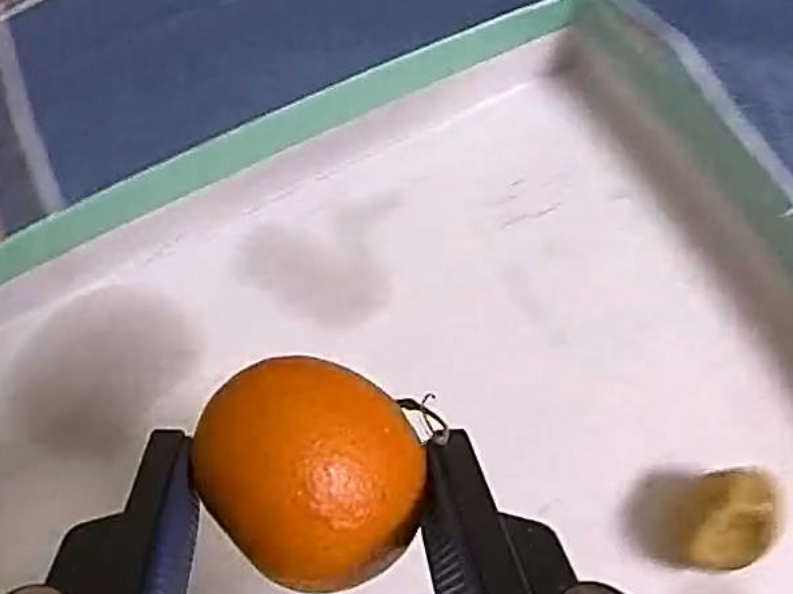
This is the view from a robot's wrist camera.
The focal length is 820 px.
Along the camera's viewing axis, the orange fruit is 10 centimeters out.
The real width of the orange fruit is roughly 3 centimeters.
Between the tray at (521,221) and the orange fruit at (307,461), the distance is 14 centimeters.
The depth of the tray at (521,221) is 23 centimeters.
